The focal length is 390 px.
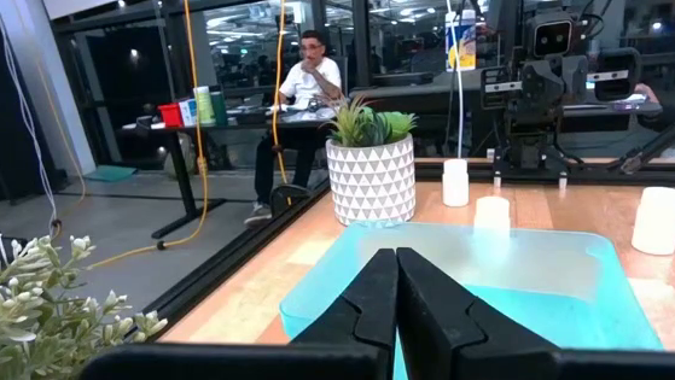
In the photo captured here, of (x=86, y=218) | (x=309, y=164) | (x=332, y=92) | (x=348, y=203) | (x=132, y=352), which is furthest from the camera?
(x=86, y=218)

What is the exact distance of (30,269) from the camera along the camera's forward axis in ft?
0.523

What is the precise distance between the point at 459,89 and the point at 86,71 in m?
4.186

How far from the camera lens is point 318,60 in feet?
7.336

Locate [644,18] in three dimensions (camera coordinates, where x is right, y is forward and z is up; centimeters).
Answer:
(224.5, 280.0, 125.6)

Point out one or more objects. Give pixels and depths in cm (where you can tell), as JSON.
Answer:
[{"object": "tray", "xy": [465, 278]}, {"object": "person", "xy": [308, 86], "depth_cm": 226.1}]

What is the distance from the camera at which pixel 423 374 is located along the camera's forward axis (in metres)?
0.075

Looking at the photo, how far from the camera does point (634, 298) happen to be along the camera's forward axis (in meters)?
0.260

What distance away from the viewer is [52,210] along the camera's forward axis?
3517 mm

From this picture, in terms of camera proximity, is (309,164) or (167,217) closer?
(309,164)

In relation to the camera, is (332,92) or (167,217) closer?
(332,92)

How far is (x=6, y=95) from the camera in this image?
11.530ft

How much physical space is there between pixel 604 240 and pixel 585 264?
0.102ft

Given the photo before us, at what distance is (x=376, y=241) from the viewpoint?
1.401 feet

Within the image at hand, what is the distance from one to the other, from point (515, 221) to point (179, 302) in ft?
1.480

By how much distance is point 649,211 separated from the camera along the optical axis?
424mm

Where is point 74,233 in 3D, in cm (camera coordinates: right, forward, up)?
(-196.0, 293.5, -32.4)

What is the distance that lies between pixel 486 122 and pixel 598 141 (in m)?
0.276
